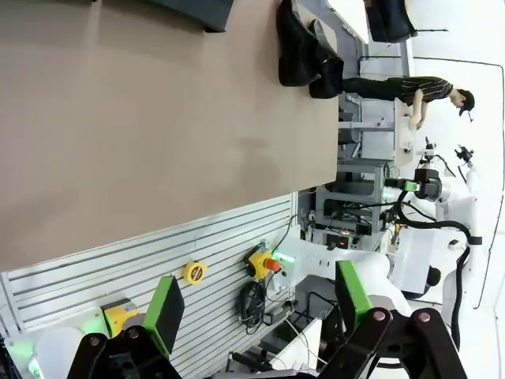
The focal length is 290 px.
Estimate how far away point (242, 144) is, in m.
0.634
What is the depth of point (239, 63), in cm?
59.2
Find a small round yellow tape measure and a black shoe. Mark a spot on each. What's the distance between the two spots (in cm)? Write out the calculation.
Small round yellow tape measure: pixel (195, 270), depth ≈ 72.8 cm
Black shoe: pixel (297, 69), depth ≈ 66.7 cm
Difference in the image plane ≈ 57.5 cm
Depth difference = 72.8 - 66.7 = 6.1 cm
Total distance = sqrt(difference in the image plane^2 + depth difference^2) = sqrt(57.5^2 + 6.1^2) = 57.8 cm
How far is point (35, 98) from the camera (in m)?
0.286
